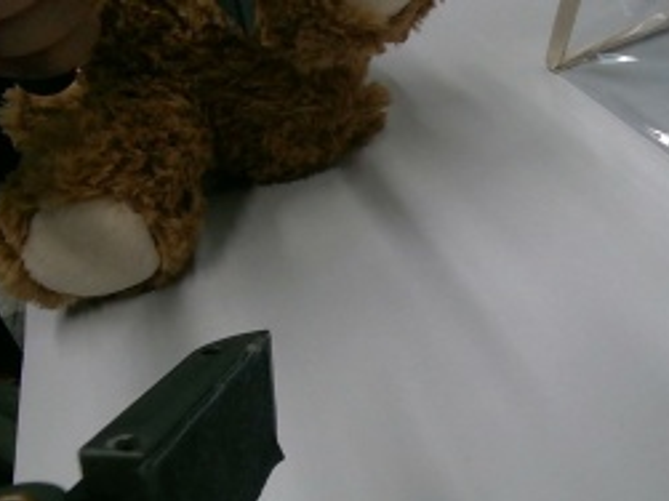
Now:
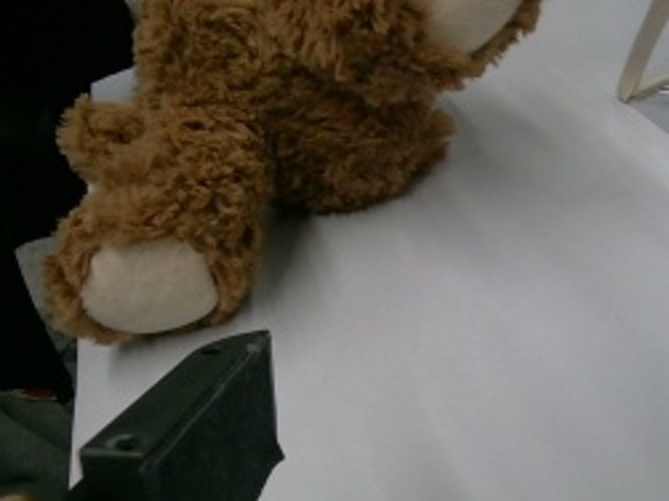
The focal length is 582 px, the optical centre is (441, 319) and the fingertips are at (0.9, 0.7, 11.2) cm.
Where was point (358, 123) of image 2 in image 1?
[292, 91]
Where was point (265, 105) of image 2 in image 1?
[199, 74]
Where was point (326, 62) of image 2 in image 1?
[253, 29]
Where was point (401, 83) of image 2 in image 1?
[325, 48]
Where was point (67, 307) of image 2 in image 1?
[9, 270]
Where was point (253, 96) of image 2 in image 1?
[187, 66]
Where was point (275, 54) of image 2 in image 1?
[206, 24]
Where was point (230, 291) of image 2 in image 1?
[171, 252]
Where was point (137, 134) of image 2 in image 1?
[74, 105]
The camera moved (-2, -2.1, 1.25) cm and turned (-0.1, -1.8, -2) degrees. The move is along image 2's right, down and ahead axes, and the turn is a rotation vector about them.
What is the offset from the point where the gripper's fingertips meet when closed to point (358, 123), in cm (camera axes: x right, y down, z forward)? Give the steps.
Match in image 1: (292, 91)
Lens distortion: small
With the camera's turn undone = (292, 91) rotated by (0.1, 1.8, 2) degrees = (319, 87)
Parallax in x = 319 − 358 = -39 px
Pixels from centre = 319 − 441 = -122 px
Depth = (focal length × move right − pixels from centre × move ahead) / parallax = (582 × (-2) − (-122) × 1.25) / (-39) = (-1164 − (-152.5)) / (-39) = -1011.5 / (-39) = 25.9 cm
Right of the camera = (x − centre x) × depth / focal length = (358 − 441) × 25.9 / 582 = -3.7 cm
Down from the camera = (y − centre y) × depth / focal length = (123 − 319) × 25.9 / 582 = -8.7 cm
From the fingertips = (right, down, depth) − fingertips = (-3.7, -8.7, 25.9) − (0.9, 0.7, 11.2) = (-4.6, -9.4, 14.7) cm
Is that point where the fingertips would close? no
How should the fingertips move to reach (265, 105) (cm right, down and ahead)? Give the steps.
Match in image 1: (199, 74)
Lens distortion: small
With the camera's turn undone = (199, 74) rotated by (0.1, 1.8, 2) degrees = (229, 68)
Parallax in y = 68 − 105 = -37 px
Pixels from centre = 68 − 319 = -251 px
Depth = (focal length × move down − pixels from centre × move ahead) / parallax = (582 × (-2.1) − (-251) × 1.25) / (-37) = (-1222.2 − (-313.75)) / (-37) = -908.45 / (-37) = 24.6 cm
Right of the camera = (x − centre x) × depth / focal length = (265 − 441) × 24.6 / 582 = -7.4 cm
Down from the camera = (y − centre y) × depth / focal length = (105 − 319) × 24.6 / 582 = -9.0 cm
From the fingertips = (right, down, depth) − fingertips = (-7.4, -9.0, 24.6) − (0.9, 0.7, 11.2) = (-8.3, -9.7, 13.4) cm
Is that point where the fingertips would close? no
